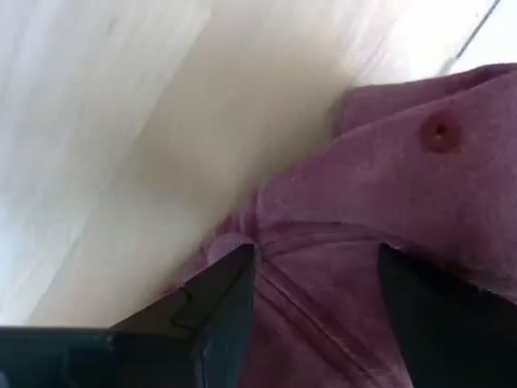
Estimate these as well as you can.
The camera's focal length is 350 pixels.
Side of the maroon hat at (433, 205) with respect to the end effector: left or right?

Right

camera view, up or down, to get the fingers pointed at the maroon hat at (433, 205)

Up

